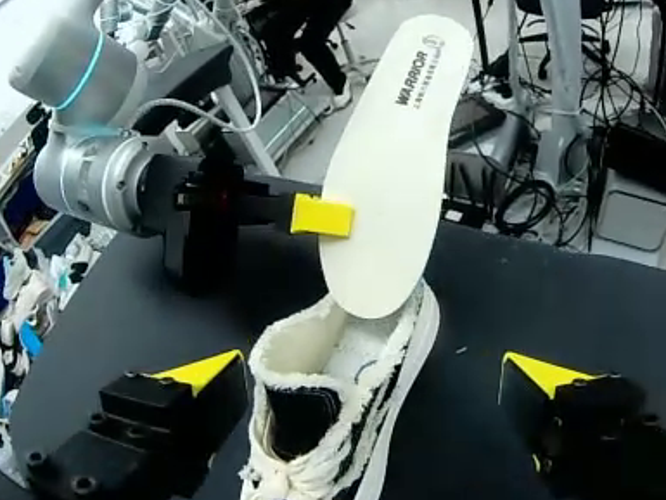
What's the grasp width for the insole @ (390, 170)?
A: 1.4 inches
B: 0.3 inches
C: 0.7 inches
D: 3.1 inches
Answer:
D
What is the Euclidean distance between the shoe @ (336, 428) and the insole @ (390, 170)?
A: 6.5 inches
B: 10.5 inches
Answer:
A
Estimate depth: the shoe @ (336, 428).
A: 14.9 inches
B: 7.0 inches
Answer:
B
